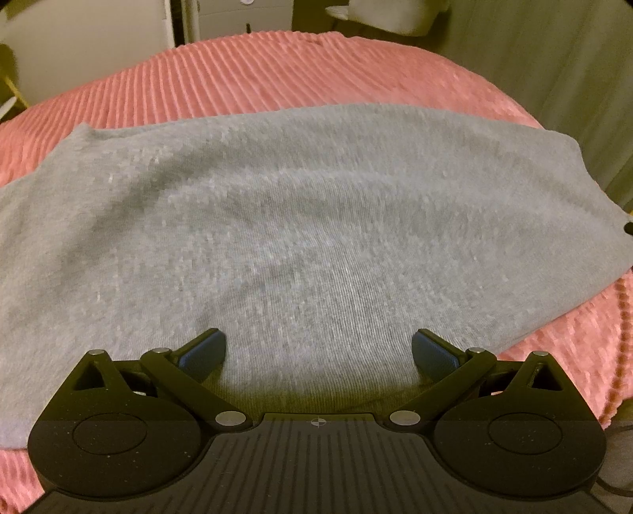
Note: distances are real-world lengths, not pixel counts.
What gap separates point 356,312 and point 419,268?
0.180 feet

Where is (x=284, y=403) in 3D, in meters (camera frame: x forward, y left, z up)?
(0.138, 0.019, -0.069)

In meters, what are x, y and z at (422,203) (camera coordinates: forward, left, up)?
(0.217, -0.077, 0.048)

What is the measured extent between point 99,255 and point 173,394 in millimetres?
146

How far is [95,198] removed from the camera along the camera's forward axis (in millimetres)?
167

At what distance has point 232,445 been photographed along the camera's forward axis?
0.051 m

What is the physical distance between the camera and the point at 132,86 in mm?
279

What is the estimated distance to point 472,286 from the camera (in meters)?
0.189

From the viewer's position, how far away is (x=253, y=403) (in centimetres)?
13.6

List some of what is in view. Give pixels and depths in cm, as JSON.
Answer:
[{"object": "pink ribbed blanket", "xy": [257, 75], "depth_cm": 30.0}]

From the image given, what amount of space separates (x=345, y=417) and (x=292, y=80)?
0.351 m

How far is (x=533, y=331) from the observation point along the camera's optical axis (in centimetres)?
18.0

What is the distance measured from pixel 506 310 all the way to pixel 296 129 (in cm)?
21.8

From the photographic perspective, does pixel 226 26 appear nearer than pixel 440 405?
No

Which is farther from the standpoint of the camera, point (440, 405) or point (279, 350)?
point (279, 350)

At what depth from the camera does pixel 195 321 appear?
0.498 ft

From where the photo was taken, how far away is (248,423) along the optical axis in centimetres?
6.0

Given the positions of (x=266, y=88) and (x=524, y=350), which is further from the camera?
(x=266, y=88)
